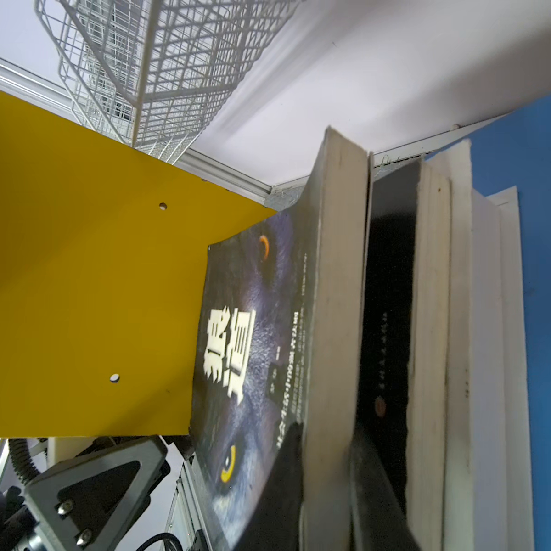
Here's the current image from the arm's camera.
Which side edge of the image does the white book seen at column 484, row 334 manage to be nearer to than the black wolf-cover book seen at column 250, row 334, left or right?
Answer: right
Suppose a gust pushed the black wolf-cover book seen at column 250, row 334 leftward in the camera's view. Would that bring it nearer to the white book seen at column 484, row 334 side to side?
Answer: no
